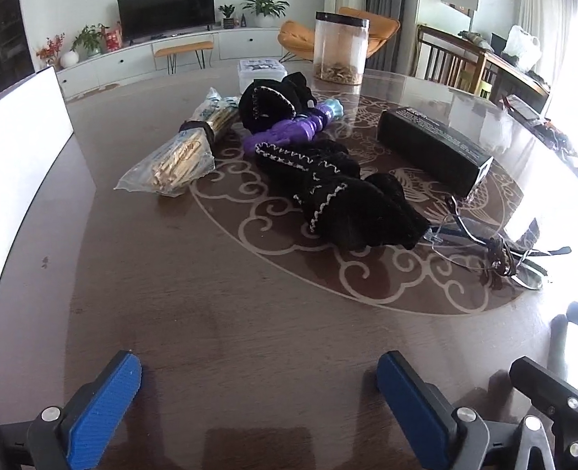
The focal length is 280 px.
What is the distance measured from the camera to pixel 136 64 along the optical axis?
195.9cm

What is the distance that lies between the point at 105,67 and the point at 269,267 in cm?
285.8

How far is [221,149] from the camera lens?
221 millimetres

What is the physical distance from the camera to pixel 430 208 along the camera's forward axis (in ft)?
0.627

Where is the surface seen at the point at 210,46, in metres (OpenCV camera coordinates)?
(-0.581, -1.590, 1.899)

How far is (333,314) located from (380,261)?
45 mm

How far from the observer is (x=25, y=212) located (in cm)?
16.1

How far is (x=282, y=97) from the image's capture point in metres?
0.195

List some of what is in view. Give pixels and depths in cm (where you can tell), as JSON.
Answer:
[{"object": "black box", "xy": [434, 152], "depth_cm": 21.0}, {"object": "clear jar", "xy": [340, 51]}, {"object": "small clear box", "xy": [259, 69]}, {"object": "purple toy", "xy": [296, 129], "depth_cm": 18.1}]

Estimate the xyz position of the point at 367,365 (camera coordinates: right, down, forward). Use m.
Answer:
(0.036, 0.055, 0.110)

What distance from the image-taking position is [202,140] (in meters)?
0.185

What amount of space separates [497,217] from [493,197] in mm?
35

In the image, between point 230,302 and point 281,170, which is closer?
point 230,302

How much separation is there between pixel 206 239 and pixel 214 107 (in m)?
0.120

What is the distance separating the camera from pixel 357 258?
0.151 m

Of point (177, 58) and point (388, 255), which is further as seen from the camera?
point (177, 58)

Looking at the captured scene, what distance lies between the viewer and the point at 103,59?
180.3 cm

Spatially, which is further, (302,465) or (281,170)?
(281,170)
